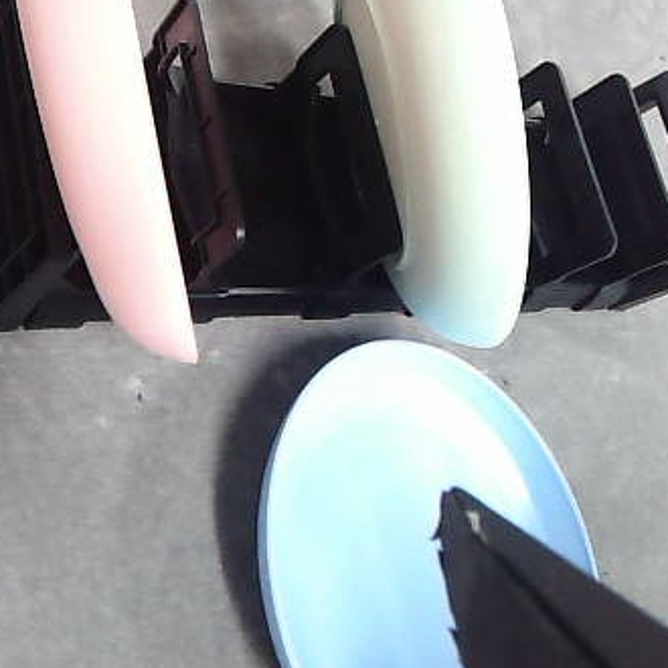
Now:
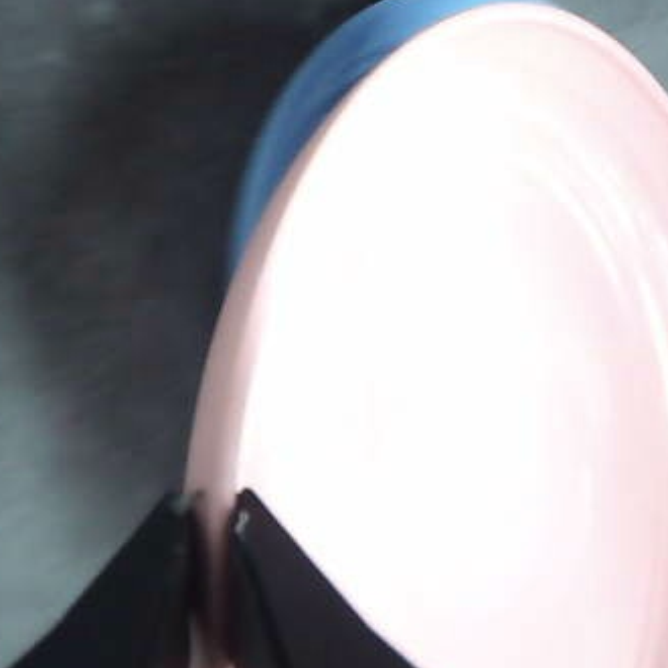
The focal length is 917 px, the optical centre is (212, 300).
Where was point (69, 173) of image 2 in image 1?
[114, 504]
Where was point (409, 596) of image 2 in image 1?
out of view
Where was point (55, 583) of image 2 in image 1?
out of view
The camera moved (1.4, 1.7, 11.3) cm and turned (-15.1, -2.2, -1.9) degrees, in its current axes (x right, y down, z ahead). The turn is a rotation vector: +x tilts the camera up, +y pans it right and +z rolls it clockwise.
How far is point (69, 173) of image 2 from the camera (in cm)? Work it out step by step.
Same point in image 1: (114, 504)
Lens distortion: small
With the camera's turn undone = (114, 504) rotated by (15.1, 2.2, 1.9) degrees = (149, 256)
Shift in y = 256 - 173 = 83 px
Pixels from centre = 256 - 300 = -44 px
Depth = (focal length * move down - pixels from centre * move ahead) / shift = (917 * 1.7 - (-44) * 11.3) / 83 = (1558.9 - (-497.2)) / 83 = 2056.1 / 83 = 24.8 cm
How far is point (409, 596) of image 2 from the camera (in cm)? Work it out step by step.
Same point in image 1: out of view, so can't triangulate
Depth by eye: about 16.9 cm
